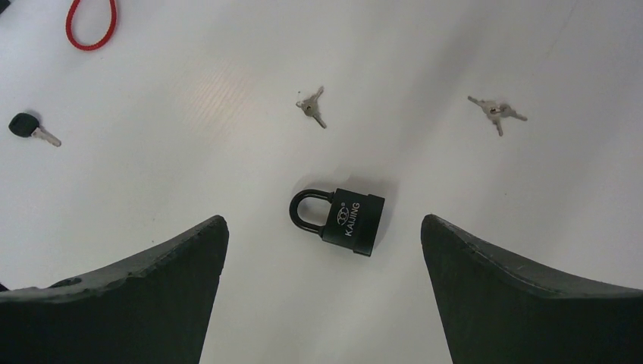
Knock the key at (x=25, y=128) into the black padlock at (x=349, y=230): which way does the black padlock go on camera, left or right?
right
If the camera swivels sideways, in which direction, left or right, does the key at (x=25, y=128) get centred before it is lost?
left
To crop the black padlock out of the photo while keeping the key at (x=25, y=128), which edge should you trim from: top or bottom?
bottom
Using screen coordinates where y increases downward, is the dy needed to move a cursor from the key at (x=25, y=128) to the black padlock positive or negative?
positive
